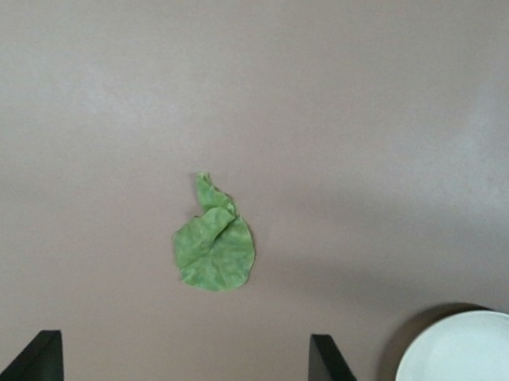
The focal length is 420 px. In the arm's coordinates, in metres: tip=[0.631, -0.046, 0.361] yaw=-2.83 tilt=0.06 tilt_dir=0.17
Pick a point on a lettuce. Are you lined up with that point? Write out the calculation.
Lettuce: at (214, 242)
Where the gripper would land: (222, 225)
Error right in the image ≈ -0.012 m
Error up in the image ≈ -0.024 m
Image right, in the arm's axes = (cos(yaw), sin(yaw)) = (cos(-2.83), sin(-2.83)) = (-0.952, -0.307)
Image up, in the arm's axes = (-sin(yaw), cos(yaw)) = (0.307, -0.952)
Move = error right × image right + error up × image up = -0.012 × (-0.952, -0.307) + (-0.024) × (0.307, -0.952) = (0.004, 0.027) m
Goal = tip + move = (0.631, -0.046) + (0.004, 0.027) = (0.635, -0.019) m
Length of the move = √(0.004² + 0.027²) = 0.027 m
Lined up (within 0.02 m)? 0.027 ≥ 0.02, so no
